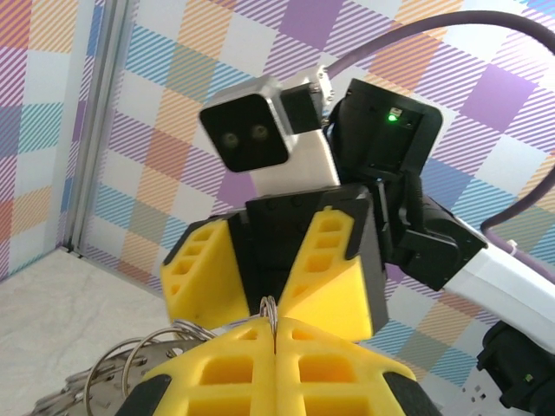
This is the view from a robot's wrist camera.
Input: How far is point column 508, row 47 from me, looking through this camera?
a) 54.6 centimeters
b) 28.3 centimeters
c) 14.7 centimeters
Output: a
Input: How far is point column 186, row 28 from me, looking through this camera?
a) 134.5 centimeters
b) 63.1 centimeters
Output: b
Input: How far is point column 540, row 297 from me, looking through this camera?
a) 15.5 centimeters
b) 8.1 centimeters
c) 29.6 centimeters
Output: c
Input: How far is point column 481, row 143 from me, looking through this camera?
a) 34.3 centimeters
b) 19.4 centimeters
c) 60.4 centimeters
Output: c
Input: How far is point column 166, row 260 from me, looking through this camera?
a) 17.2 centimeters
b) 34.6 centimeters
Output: a
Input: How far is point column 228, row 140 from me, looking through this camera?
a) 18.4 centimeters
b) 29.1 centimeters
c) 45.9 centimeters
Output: a
